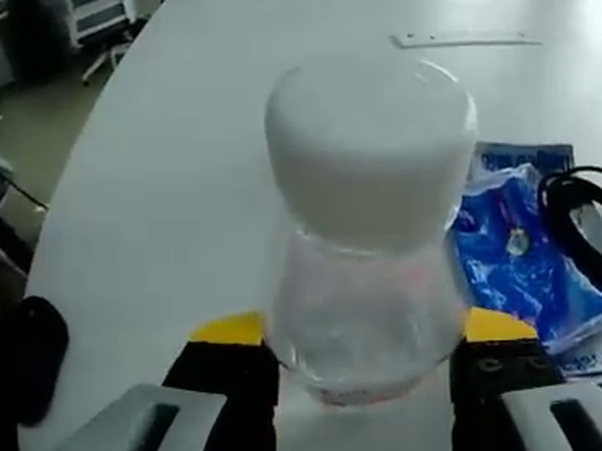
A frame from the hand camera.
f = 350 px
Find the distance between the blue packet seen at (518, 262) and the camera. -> 187 millimetres
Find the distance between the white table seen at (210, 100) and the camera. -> 363 millimetres
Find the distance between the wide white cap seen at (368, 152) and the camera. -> 52 millimetres
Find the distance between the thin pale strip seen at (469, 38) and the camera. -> 429 millimetres
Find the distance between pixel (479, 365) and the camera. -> 75 millimetres
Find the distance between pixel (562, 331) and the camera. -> 142 millimetres
